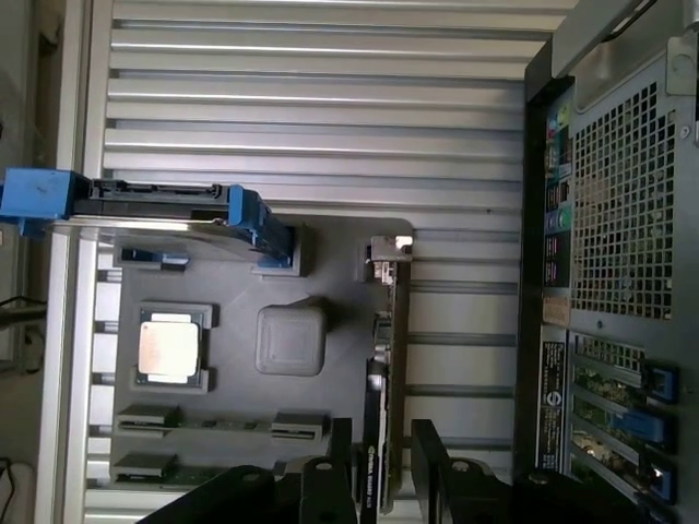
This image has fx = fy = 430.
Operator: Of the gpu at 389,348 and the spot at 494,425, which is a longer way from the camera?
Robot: spot at 494,425
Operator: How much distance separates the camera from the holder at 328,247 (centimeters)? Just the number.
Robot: 32.7
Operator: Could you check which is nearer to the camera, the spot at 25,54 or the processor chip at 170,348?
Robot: processor chip at 170,348
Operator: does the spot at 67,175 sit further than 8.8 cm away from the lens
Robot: yep
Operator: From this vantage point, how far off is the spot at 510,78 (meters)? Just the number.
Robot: 0.334
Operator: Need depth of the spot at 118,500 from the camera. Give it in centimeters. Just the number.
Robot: 32.6
